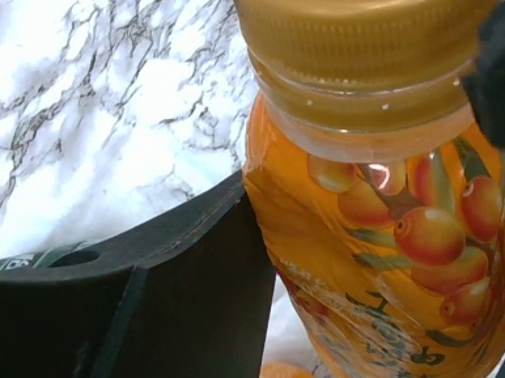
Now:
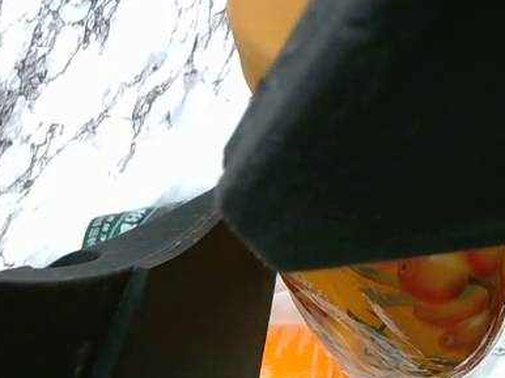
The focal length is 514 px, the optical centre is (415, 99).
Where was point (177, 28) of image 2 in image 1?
[69, 43]
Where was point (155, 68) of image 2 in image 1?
[41, 89]
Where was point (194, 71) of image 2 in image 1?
[91, 92]
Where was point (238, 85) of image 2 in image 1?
[146, 108]
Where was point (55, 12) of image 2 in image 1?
out of view
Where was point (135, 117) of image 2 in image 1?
[15, 146]
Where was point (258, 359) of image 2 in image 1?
on the gripper
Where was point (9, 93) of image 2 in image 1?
out of view
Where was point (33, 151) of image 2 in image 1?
out of view
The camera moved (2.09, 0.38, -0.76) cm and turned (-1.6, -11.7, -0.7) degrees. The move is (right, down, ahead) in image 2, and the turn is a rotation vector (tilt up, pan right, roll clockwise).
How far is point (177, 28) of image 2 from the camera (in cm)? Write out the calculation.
In image 1: (69, 43)
Lens distortion: too large to triangulate
Depth by eye ≈ 34.8 cm
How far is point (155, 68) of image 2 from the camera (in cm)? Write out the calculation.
In image 1: (41, 89)
Lens distortion: too large to triangulate
Depth by eye ≈ 34.7 cm
